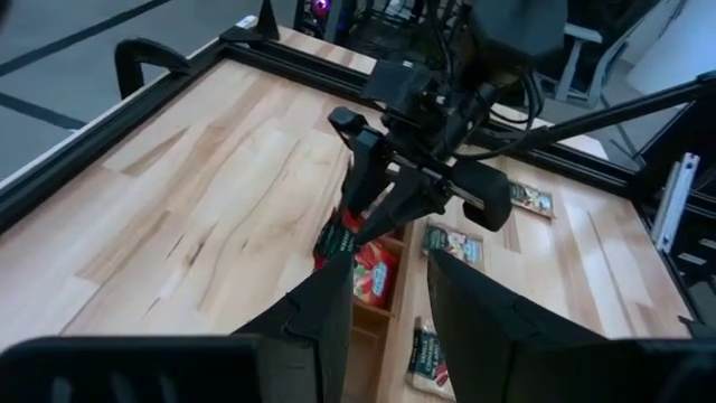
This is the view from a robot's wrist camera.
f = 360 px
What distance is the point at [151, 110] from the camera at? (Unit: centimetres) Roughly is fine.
~44 centimetres
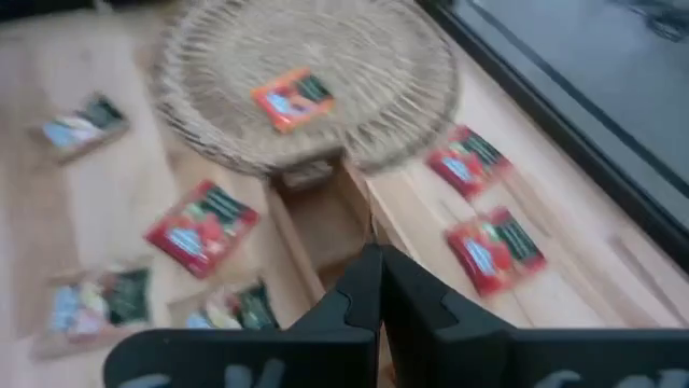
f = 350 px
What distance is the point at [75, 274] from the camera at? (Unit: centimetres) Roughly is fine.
~28 centimetres
